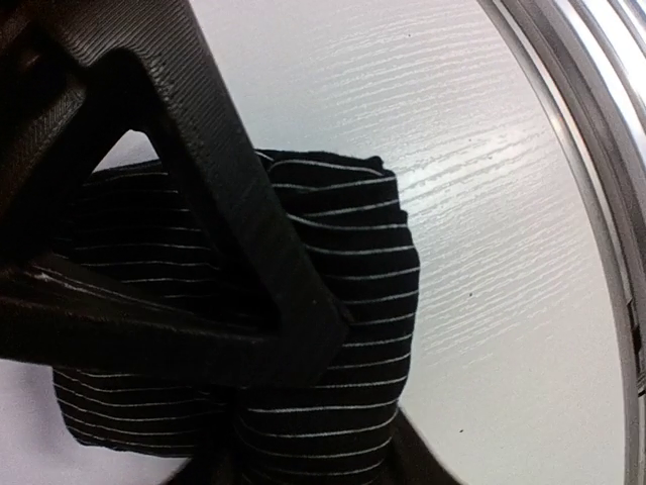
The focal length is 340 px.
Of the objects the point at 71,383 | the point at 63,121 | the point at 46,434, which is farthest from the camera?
the point at 46,434

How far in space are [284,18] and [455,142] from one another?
8.0cm

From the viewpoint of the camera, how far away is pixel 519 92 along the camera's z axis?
0.348ft

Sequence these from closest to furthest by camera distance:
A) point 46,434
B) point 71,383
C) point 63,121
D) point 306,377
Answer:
point 63,121 → point 306,377 → point 71,383 → point 46,434

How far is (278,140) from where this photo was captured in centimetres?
11.1

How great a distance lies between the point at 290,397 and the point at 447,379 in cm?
5.9

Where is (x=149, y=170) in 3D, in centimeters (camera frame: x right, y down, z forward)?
(-4.8, -2.0, 9.3)

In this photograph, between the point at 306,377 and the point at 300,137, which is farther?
the point at 300,137

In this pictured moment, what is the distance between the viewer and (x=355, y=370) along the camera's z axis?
0.243 ft

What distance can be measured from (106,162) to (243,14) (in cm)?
8.0

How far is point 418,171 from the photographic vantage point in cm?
10.7

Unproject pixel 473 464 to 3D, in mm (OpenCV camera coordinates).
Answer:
(58, 82, 97)

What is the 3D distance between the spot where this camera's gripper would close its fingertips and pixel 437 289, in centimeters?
5.4

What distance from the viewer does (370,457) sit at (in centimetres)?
6.7

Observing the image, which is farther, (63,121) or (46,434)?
(46,434)

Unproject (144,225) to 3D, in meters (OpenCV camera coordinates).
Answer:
(-0.048, -0.003, 0.090)

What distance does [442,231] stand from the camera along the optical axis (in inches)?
4.12

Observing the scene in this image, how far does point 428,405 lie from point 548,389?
4.8cm

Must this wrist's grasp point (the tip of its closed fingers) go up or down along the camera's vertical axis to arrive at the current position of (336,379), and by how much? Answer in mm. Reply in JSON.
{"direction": "up", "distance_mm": 21}

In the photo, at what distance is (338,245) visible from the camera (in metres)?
0.079

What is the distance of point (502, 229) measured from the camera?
103 millimetres

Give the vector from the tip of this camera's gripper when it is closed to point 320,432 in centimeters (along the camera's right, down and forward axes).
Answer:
(0.2, -0.9, -2.5)

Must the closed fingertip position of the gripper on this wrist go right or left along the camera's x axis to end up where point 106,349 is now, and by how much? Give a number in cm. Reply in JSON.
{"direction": "left", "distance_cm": 2.9}

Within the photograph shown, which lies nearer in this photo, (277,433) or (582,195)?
(277,433)

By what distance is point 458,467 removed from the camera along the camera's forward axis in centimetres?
9.7

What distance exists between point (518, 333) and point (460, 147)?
0.218 ft

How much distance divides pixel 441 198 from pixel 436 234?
0.47 inches
